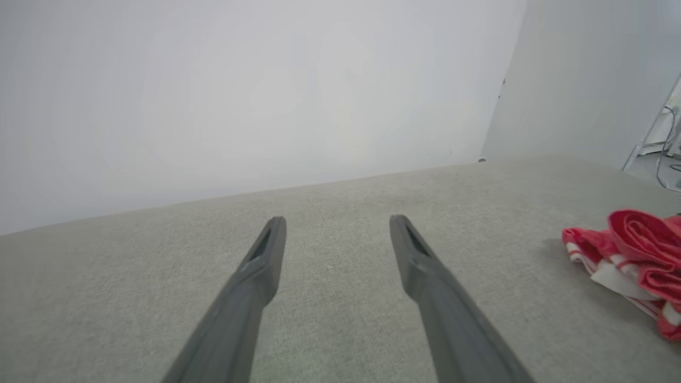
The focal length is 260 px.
i need the depth for the point at (x=192, y=61)
(Unit: mm) Leave out the unit. 407
Using depth, how far is the point at (x=378, y=257) from the point at (x=545, y=281), in mm? Leave out the unit. 142
nearer the camera? the point at (x=81, y=83) or the point at (x=378, y=257) point at (x=378, y=257)
Depth to the point at (x=464, y=159), please. (Unit: mm) Leave out the unit. 741
What distance is the point at (x=545, y=281) from the camera at, in mm? Leave out the unit. 219
